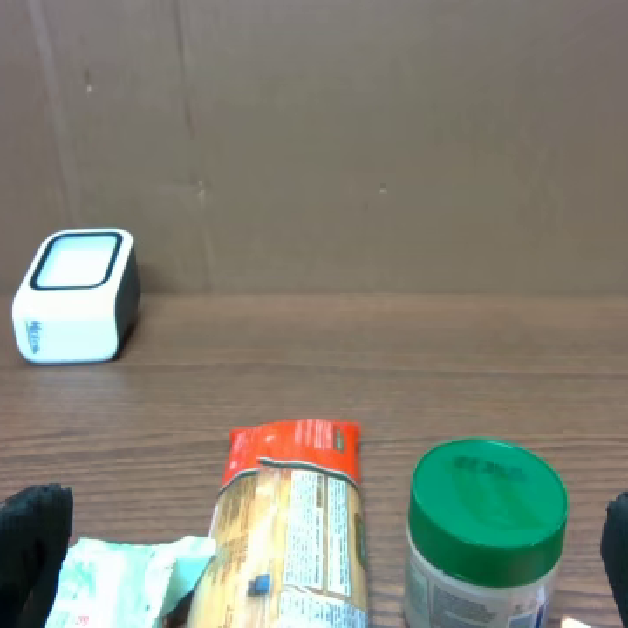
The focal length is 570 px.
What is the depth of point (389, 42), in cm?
52.7
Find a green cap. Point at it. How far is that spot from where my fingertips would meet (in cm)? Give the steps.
Where the fingertips would meet: pixel (334, 519), depth ~ 9.5 cm
Green cap: pixel (489, 499), depth ~ 23.4 cm
Forward = object depth - fingertip depth = 23.4 - 9.5 = 13.9 cm
Right of the fingertips ~ 6.4 cm
Down from the fingertips ~ 4.3 cm
Distance = sqrt(forward**2 + right**2 + down**2) = sqrt(13.9**2 + 6.4**2 + 4.3**2) = 15.9 cm
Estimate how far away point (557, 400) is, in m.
0.440
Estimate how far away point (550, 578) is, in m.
0.229
